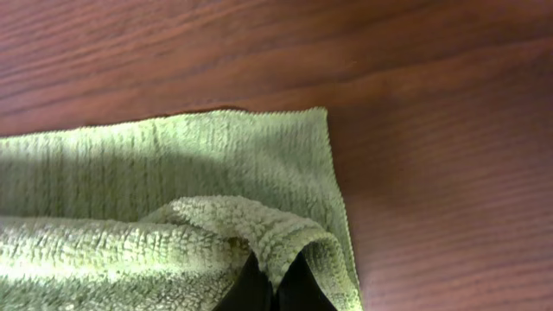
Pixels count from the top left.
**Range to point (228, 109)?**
Estimated at 158 mm.

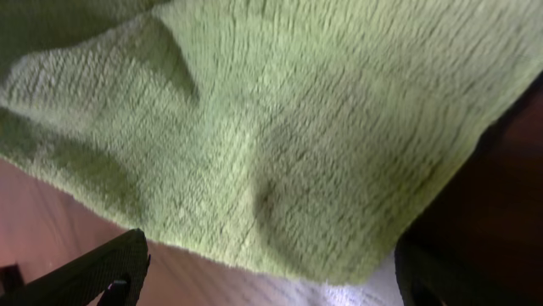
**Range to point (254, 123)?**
Estimated at 127 mm.

